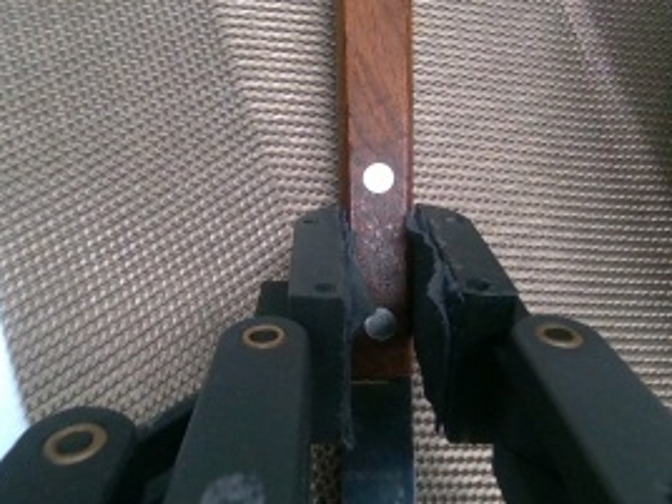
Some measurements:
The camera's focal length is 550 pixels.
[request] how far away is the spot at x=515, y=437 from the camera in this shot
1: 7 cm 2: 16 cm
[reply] 1
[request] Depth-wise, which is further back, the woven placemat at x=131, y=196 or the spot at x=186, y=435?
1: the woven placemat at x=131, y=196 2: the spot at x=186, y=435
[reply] 1
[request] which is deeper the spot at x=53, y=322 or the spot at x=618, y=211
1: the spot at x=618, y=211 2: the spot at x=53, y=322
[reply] 1
